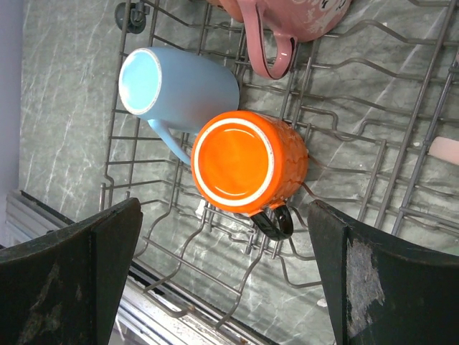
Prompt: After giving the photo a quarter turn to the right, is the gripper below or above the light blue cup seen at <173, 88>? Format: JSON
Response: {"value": "below"}

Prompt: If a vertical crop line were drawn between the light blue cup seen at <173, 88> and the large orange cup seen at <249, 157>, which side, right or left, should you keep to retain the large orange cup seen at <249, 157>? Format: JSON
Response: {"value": "right"}

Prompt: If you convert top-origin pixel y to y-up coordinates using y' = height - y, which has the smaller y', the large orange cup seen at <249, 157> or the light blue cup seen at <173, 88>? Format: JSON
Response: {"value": "the large orange cup"}

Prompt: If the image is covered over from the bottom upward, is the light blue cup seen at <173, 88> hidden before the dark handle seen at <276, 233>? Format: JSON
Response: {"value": "no"}

